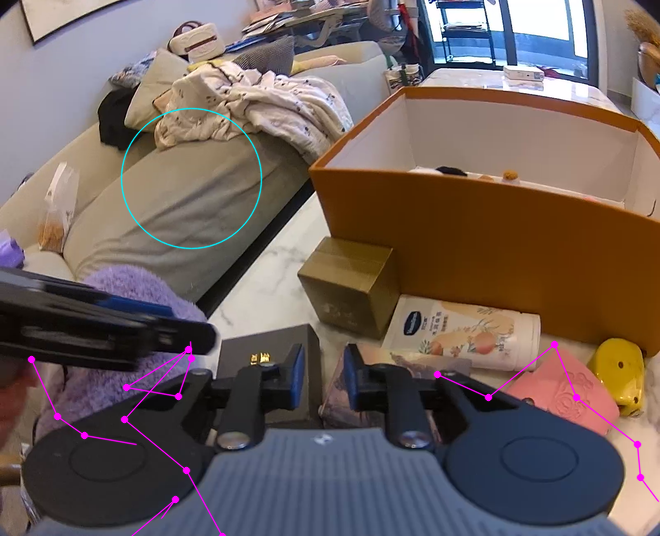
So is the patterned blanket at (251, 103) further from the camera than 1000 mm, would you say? No
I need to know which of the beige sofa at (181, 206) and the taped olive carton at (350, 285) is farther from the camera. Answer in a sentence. Of the beige sofa at (181, 206) and the taped olive carton at (350, 285), the one with the larger depth is the beige sofa.
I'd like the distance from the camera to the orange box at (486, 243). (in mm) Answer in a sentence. In this image, the depth of the orange box at (486, 243) is roughly 165 mm.
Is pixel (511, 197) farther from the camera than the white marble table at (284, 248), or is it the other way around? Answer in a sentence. Of the pair pixel (511, 197) and the white marble table at (284, 248), the one farther out is the white marble table at (284, 248).
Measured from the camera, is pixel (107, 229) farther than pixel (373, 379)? Yes
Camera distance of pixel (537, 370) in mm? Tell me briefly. The distance between the lens and pixel (537, 370) is 159 mm.
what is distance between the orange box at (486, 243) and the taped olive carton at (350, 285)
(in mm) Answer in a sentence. The segment joining the orange box at (486, 243) and the taped olive carton at (350, 285) has a length of 90 mm.
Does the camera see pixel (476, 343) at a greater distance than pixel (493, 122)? No
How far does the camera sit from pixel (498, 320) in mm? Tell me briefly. Pixel (498, 320) appears at a camera distance of 182 mm.
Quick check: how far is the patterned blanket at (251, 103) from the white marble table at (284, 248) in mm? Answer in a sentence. Going straight from the patterned blanket at (251, 103) to the white marble table at (284, 248) covers 619 mm.
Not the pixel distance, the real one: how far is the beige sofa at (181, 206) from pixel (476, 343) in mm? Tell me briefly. Straight-line distance, the beige sofa at (181, 206) to pixel (476, 343): 691 mm.
